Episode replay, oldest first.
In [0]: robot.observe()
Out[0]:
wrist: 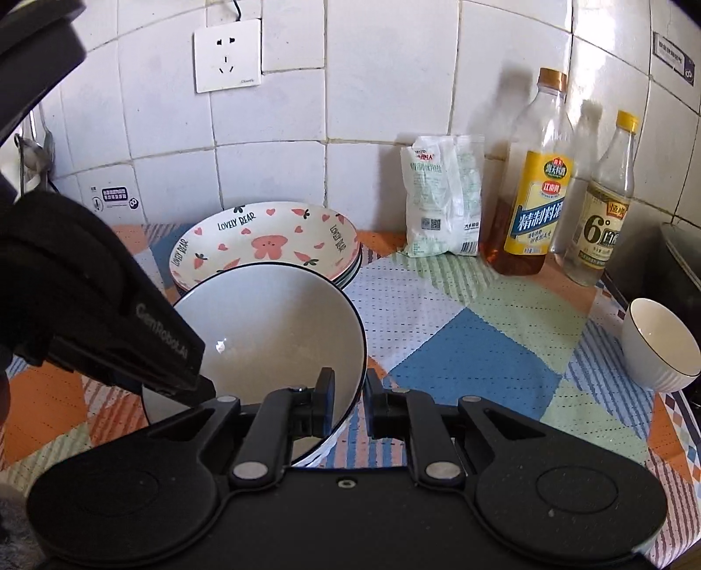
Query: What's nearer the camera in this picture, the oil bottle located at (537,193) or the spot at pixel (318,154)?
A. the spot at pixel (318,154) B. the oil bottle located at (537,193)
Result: B
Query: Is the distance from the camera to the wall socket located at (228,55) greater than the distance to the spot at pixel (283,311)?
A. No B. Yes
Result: B
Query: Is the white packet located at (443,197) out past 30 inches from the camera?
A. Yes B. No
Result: B
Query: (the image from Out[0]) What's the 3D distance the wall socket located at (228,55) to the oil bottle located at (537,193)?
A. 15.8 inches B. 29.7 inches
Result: A
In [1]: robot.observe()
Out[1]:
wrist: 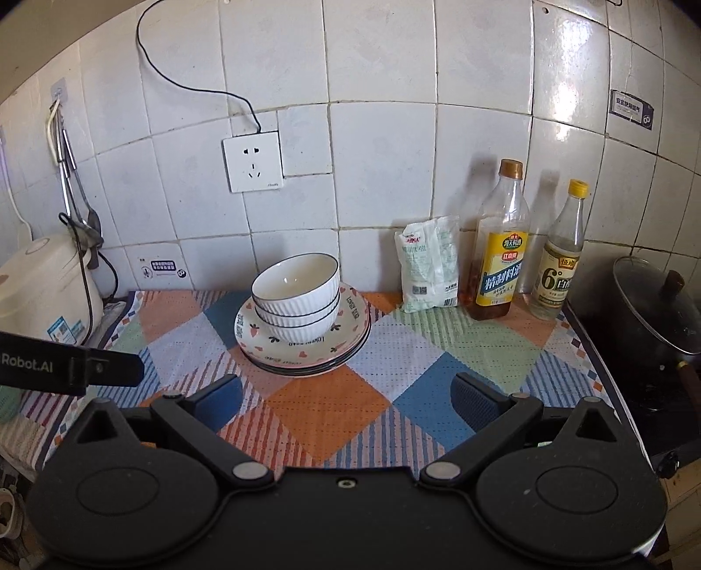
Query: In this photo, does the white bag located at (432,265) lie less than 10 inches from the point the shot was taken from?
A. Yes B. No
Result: B
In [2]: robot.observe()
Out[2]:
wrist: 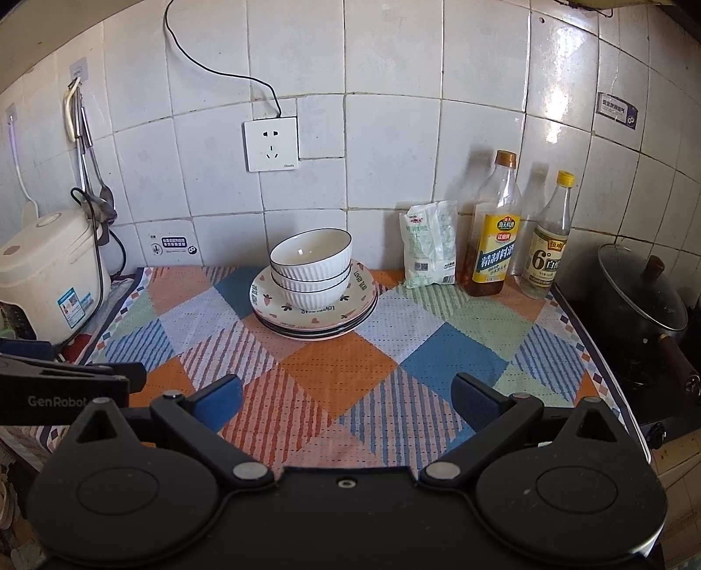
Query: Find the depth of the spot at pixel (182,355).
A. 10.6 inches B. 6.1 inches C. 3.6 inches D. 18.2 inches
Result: D
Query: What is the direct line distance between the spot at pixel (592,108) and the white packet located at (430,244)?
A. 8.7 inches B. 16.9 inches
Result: B
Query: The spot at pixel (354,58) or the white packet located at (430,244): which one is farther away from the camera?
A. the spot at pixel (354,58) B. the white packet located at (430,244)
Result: B
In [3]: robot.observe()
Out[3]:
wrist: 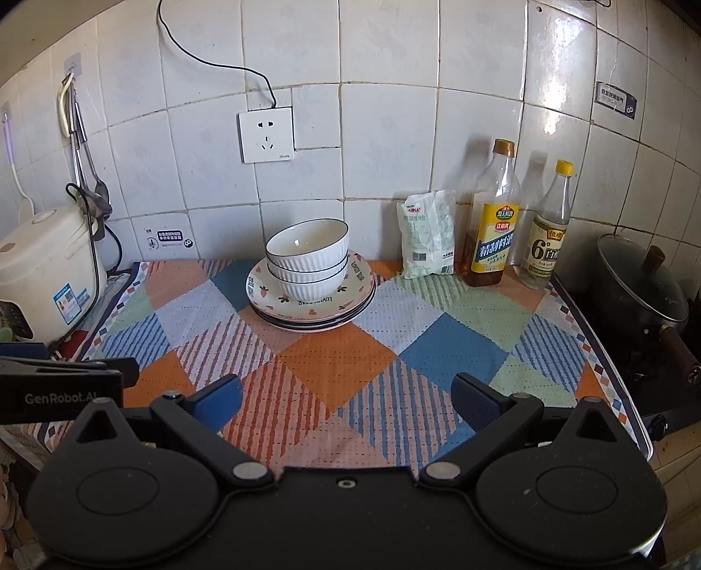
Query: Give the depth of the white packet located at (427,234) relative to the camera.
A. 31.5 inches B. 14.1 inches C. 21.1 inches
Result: C
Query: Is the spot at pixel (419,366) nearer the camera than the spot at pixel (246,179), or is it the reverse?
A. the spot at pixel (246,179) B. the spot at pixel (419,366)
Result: B
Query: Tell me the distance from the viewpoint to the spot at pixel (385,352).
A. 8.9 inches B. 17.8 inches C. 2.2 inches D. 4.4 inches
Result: B
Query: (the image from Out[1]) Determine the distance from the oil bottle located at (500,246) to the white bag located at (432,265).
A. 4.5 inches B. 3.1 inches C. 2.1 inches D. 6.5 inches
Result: A
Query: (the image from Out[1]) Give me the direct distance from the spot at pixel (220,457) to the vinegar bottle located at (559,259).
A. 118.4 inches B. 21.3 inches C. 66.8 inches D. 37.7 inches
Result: B
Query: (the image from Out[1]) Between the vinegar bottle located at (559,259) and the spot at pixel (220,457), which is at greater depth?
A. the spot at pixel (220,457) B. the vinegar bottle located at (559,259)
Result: B
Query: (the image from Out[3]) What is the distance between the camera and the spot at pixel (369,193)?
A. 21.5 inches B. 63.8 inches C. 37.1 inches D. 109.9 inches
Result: A
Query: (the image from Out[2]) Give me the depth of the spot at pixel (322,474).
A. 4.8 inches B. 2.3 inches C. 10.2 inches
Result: B
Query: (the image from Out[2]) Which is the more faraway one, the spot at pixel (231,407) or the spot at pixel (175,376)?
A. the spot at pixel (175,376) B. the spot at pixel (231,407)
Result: A
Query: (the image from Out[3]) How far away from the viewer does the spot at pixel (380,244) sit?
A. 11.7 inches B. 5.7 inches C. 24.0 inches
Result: C
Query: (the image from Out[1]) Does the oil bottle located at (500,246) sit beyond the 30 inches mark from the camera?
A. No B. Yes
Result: A
